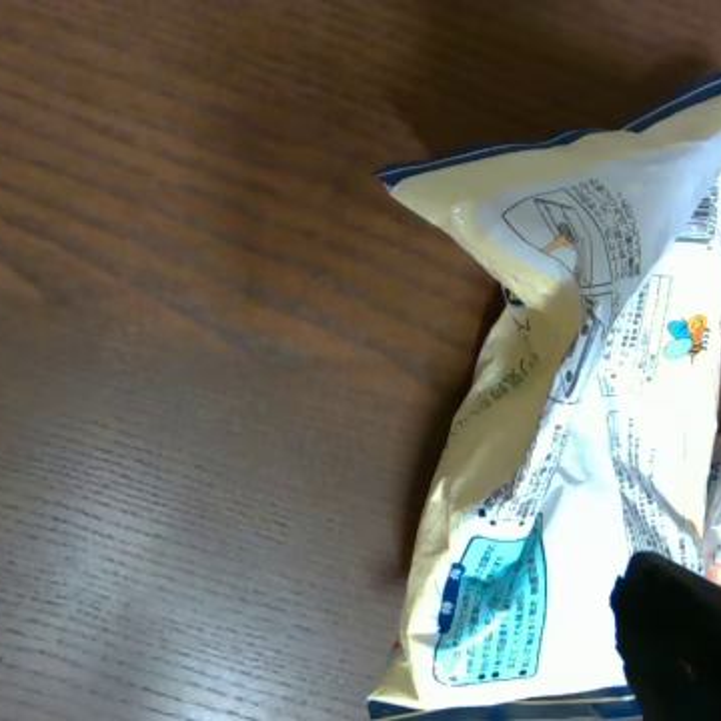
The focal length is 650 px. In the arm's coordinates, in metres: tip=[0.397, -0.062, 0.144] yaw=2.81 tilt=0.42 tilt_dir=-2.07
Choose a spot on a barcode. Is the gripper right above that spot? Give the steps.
Barcode: pixel (701, 227)
Going straight down, the gripper lands at: (261, 433)
Error right in the image: about 0.133 m
Error up in the image: about 0.072 m
Image right, in the arm's axes = (cos(yaw), sin(yaw)) = (cos(2.81), sin(2.81)) = (-0.946, 0.326)
Image up, in the arm's axes = (-sin(yaw), cos(yaw)) = (-0.326, -0.946)
Move = error right * image right + error up * image up = 0.133 * (-0.946, 0.326) + 0.072 * (-0.326, -0.946) = (-0.149, -0.025) m
New position = tip + move = (0.397, -0.062) + (-0.149, -0.025) = (0.248, -0.087) m
Distance to move = sqrt((-0.149)^2 + (-0.025)^2) = 0.151 m
Lined up (within 0.02 m)? 0.151 >= 0.02, so no
